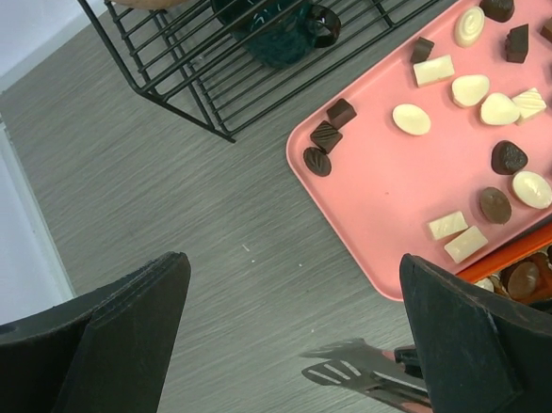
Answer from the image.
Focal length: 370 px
1. Relative to my fingertips, how far to the side is the tray at (392, 182)? Use centimeters. Return JSON. Positive means right.
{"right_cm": 9.9}
2. am I lined up on the teal mug at (281, 42) to within 2 centimeters
Return JSON.
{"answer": false}
3. Question for the scene: gripper goes 10 centimeters ahead in its facing direction — is the teal mug at (281, 42) still beyond it? Return JSON.
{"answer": true}
4. how far in front of the tool tip is the round dark chocolate at (316, 161), along the approach
Use centimeters. Return JSON.
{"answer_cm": 21.0}
